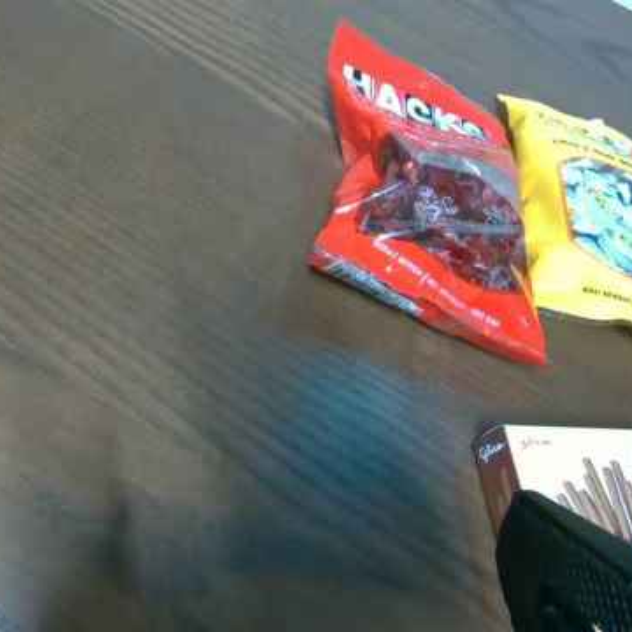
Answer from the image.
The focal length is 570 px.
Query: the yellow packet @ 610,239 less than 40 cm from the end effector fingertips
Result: Yes.
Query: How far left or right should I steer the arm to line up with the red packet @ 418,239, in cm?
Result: Right: 7.4 cm.
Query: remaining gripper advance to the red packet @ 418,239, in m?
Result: Roughly 0.146 m.
